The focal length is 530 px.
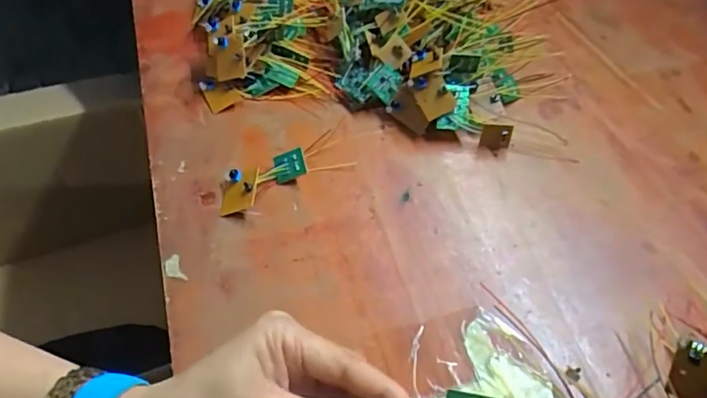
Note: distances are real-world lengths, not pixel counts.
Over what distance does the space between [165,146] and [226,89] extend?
3.44 inches

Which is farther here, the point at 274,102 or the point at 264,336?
the point at 274,102

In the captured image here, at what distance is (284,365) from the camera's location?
251mm

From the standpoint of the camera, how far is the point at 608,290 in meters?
0.396

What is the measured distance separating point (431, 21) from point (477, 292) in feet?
1.005

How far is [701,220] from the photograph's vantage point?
1.491 ft

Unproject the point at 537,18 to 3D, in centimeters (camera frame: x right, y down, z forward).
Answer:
(24.4, -23.8, 69.6)

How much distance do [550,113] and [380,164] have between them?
0.665 feet

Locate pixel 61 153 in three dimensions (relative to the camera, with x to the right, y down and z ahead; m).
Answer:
(-0.415, -0.064, 0.749)

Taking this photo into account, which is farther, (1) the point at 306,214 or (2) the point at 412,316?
(1) the point at 306,214

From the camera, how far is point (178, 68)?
572mm

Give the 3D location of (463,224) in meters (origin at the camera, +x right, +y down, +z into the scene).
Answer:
(0.091, 0.021, 0.434)

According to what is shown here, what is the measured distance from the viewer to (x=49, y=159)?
0.752 meters

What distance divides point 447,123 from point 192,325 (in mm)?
289

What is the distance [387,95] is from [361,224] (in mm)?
160

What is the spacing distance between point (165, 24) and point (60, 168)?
0.295 metres

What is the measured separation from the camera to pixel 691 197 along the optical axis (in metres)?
0.476

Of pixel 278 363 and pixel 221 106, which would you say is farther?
pixel 221 106

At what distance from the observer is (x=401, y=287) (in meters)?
0.390

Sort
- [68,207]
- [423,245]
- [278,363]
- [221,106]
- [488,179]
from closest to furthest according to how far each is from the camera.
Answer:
[278,363] < [423,245] < [488,179] < [221,106] < [68,207]

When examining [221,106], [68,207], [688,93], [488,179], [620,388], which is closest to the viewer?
[620,388]

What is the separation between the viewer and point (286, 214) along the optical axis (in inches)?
16.90

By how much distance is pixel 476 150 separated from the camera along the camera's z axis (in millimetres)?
500
